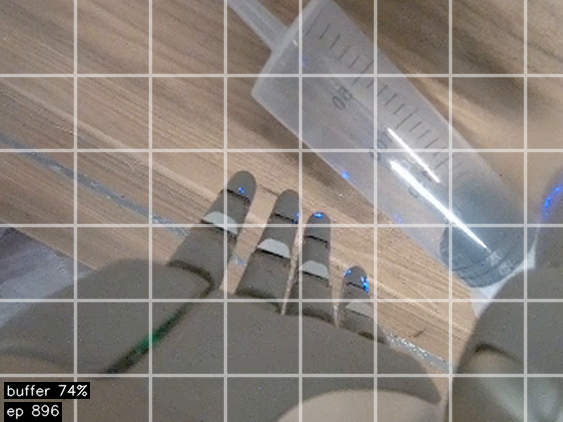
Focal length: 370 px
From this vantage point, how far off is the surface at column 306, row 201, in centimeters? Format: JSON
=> {"value_cm": 25.9}
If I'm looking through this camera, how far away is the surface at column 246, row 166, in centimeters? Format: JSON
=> {"value_cm": 26.4}
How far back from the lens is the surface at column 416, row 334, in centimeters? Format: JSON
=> {"value_cm": 32.2}
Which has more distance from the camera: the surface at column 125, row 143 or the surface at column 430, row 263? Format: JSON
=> {"value": "surface at column 125, row 143"}
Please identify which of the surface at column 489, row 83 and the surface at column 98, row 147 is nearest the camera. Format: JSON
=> {"value": "surface at column 489, row 83"}
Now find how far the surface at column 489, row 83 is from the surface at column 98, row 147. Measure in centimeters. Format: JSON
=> {"value_cm": 29.9}
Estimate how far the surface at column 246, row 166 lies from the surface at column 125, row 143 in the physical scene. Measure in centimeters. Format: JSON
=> {"value_cm": 10.8}
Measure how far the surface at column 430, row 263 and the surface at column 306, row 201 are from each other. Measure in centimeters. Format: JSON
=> {"value_cm": 9.5}
